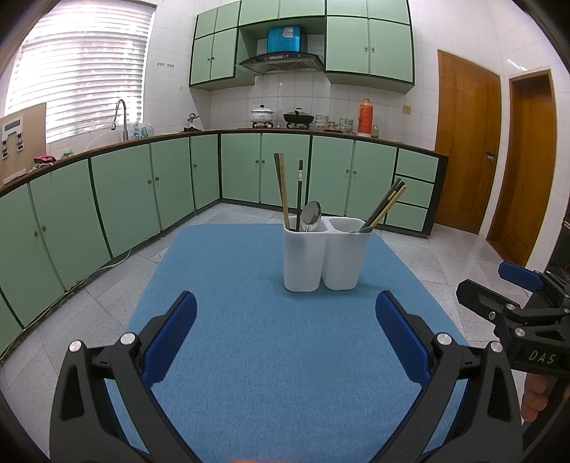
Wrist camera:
Does the camera see pixel (141, 111) at a greater distance than the holder located at (326, 260)? Answer yes or no.
Yes.
Which is more close to camera, pixel (279, 165) or pixel (283, 82)?
Pixel (279, 165).
What's the straight distance from pixel (141, 111) over to the holder located at (326, 260)?
2.17 meters.
How much is the distance from pixel (288, 81) to the blue mat located at (249, 285)?
2.41 meters.
